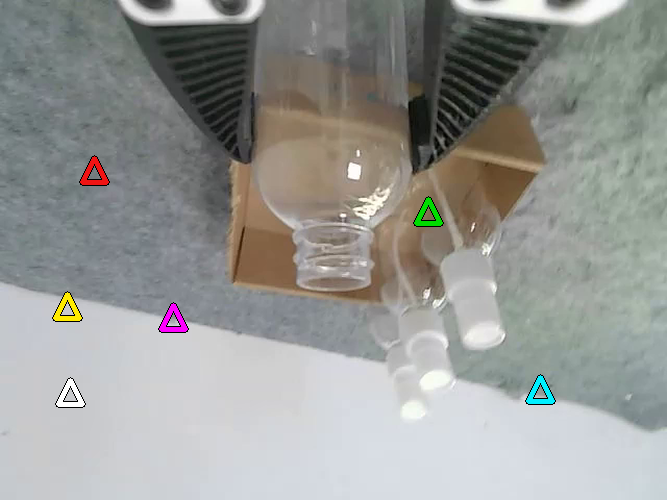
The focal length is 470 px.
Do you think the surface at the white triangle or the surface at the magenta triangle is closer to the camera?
the surface at the white triangle
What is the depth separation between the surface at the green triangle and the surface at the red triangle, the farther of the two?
7.2 cm
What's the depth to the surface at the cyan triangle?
56.2 cm
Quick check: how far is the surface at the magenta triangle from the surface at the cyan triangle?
43.0 cm
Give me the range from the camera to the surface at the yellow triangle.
44.8 cm
